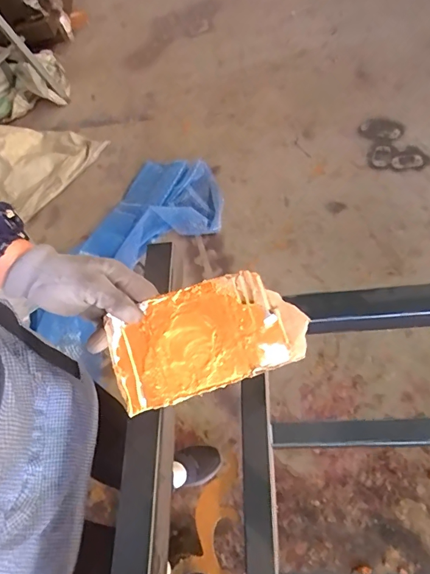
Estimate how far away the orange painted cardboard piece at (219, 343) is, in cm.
42.7
